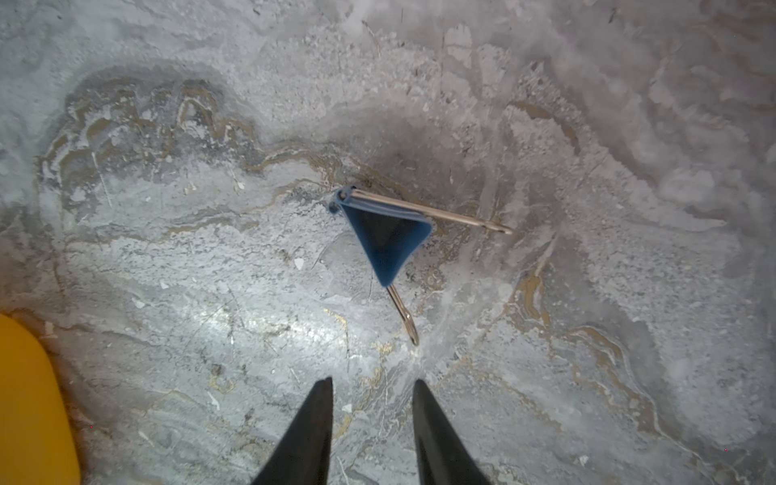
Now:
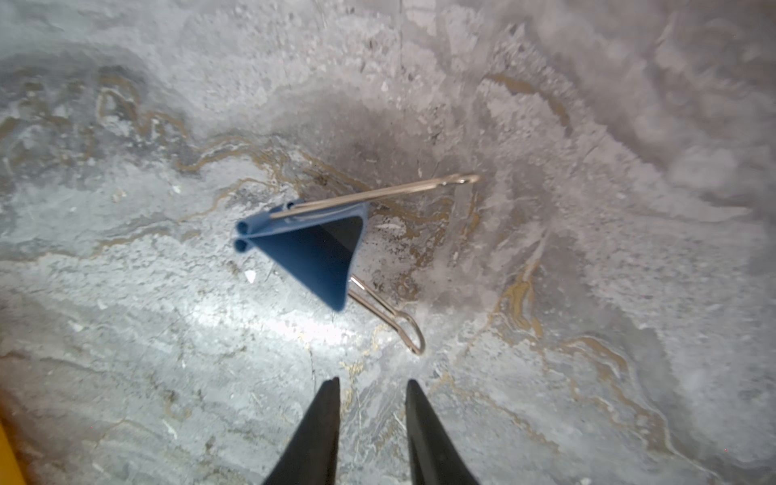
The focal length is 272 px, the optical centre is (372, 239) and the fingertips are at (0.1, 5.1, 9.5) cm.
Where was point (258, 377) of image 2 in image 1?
[298, 355]
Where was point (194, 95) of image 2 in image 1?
[264, 107]
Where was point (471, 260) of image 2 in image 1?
[491, 256]
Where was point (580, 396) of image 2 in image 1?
[581, 380]
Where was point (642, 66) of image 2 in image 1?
[638, 101]
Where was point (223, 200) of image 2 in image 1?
[281, 196]
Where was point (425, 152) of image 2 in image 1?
[457, 163]
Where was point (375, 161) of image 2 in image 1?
[414, 168]
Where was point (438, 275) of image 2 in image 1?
[462, 268]
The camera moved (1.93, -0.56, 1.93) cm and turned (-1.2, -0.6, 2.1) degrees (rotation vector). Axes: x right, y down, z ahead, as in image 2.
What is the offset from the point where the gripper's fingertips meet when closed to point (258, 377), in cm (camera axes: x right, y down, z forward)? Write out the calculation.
Match in image 1: (298, 355)
Lens distortion: small
Corrected for the turn = (298, 355) rotated by (1.2, 0.6, -2.1) degrees = (306, 351)
Parallax in x = 306 - 258 = 48 px
Pixels from centre = 306 - 372 = -66 px
Depth = (focal length * move right - pixels from centre * move ahead) / parallax = (272 * 1.93 - (-66) * 1.93) / 48 = (524.96 - (-127.38)) / 48 = 652.34 / 48 = 13.6 cm
Right of the camera ~ -5.7 cm
Down from the camera ~ 6.5 cm
Offset = (right, down, depth) - fingertips = (-5.7, 6.5, 13.6) - (0.1, 5.1, 9.5) = (-5.8, 1.4, 4.1) cm
Between the fingers? no
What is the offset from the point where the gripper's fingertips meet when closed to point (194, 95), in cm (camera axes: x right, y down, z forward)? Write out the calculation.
Match in image 1: (264, 107)
Lens distortion: small
Corrected for the turn = (264, 107) rotated by (1.2, 0.6, -2.1) degrees = (261, 105)
Parallax in x = 261 - 194 = 67 px
Pixels from centre = 261 - 372 = -111 px
Depth = (focal length * move right - pixels from centre * move ahead) / parallax = (272 * 1.93 - (-111) * 1.93) / 67 = (524.96 - (-214.23)) / 67 = 739.19 / 67 = 11.0 cm
Right of the camera ~ -7.2 cm
Down from the camera ~ -5.4 cm
Offset = (right, down, depth) - fingertips = (-7.2, -5.4, 11.0) - (0.1, 5.1, 9.5) = (-7.3, -10.5, 1.5) cm
Between the fingers? no
